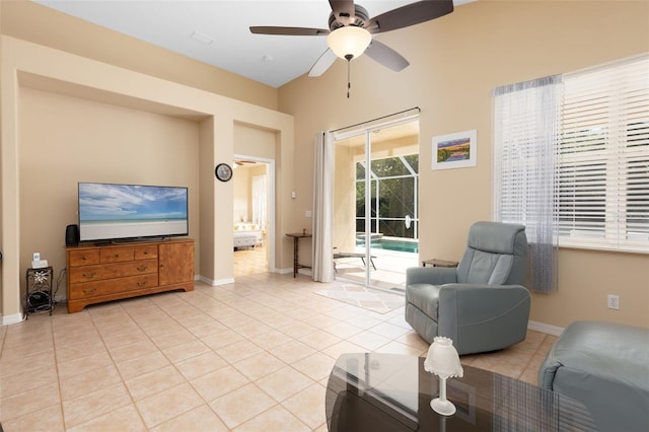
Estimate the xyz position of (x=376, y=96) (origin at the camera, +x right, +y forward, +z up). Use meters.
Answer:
(0.77, 4.42, 1.75)

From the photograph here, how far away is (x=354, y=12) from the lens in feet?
7.02

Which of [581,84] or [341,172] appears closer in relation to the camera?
[581,84]

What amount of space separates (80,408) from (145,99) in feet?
11.9

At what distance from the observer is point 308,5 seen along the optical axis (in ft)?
11.9

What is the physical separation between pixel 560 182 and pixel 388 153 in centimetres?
298

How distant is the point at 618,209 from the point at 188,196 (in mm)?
5223

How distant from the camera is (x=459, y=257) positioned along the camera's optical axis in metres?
3.61

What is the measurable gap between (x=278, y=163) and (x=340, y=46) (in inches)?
145

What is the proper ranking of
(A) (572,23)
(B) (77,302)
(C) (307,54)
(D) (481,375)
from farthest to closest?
(C) (307,54) > (B) (77,302) > (A) (572,23) > (D) (481,375)

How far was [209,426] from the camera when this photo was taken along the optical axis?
1673 mm

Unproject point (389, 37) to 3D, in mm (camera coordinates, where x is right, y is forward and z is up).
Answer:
(920, 4219, 2517)

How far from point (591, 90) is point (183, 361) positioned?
14.0 ft

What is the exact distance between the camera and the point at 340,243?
18.4 ft

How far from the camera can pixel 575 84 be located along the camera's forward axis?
2834 millimetres

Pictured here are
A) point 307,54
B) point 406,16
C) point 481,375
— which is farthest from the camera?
point 307,54

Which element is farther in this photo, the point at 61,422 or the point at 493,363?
the point at 493,363

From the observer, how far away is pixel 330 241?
16.5ft

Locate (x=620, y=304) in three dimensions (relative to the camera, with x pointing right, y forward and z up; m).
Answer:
(2.58, 2.61, -0.77)

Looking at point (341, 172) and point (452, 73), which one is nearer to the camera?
point (452, 73)

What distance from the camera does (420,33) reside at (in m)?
3.89

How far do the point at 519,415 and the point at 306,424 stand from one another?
1069 mm

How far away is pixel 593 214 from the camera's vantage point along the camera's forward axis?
2.75 m
